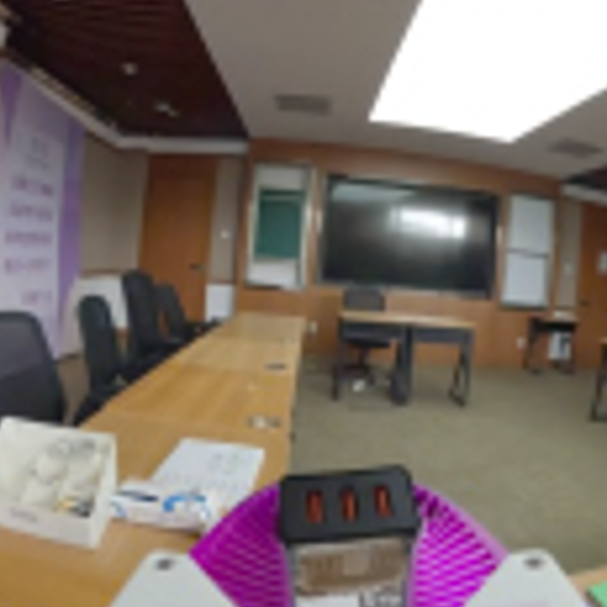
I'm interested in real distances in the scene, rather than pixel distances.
the spot at (340, 403) → the spot at (403, 44) length:
2.8 meters
the spot at (282, 440) range from camera:
1.0 meters
depth of the spot at (171, 129):
5.1 meters
